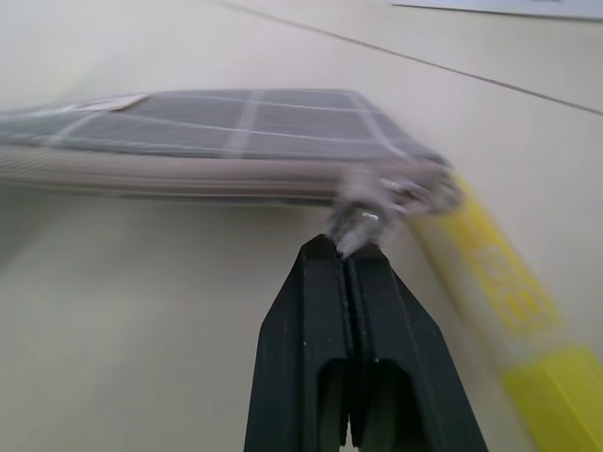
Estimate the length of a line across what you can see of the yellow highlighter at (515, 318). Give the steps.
Real span ≈ 2.4 cm
Endpoints: (481, 338), (550, 299)
Apparent span = √((550 − 481)² + (338 − 299)²) = 79 px
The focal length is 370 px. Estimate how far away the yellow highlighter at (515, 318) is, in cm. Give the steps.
Depth = focal length × real span ÷ apparent span = 370 × 2.4 ÷ 79 = 11.2 cm
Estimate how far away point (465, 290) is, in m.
0.118
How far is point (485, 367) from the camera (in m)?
0.108
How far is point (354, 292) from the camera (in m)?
0.067
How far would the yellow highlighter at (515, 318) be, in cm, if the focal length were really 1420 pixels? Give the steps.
Depth = focal length × real span ÷ apparent span = 1420 × 2.4 ÷ 79 = 43.1 cm
